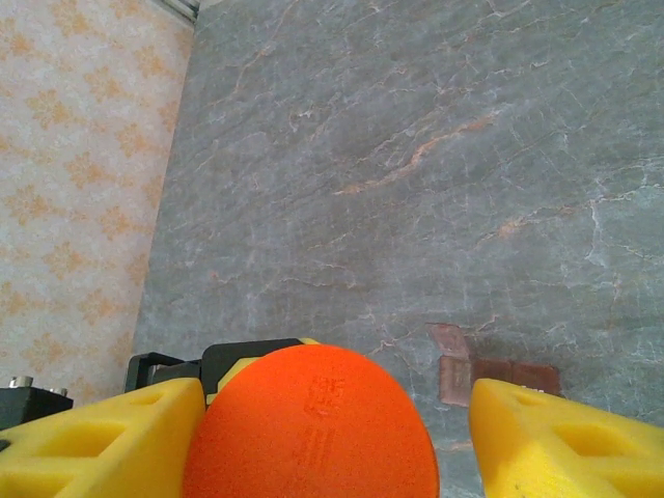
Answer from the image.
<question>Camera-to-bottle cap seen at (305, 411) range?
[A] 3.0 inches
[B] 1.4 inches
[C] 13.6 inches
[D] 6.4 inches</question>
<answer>A</answer>
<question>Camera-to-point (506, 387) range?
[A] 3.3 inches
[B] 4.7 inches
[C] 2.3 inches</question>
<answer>A</answer>
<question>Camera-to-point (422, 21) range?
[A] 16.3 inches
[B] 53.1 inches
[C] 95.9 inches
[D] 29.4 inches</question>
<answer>A</answer>
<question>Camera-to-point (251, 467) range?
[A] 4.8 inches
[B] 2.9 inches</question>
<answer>B</answer>
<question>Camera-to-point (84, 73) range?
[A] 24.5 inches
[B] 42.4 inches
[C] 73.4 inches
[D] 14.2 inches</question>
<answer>A</answer>
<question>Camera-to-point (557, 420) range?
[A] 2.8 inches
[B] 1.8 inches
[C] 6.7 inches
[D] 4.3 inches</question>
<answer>A</answer>
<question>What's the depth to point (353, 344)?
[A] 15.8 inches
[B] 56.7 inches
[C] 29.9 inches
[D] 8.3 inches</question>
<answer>A</answer>
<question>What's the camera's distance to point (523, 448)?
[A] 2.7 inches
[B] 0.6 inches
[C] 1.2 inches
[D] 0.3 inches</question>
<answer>A</answer>
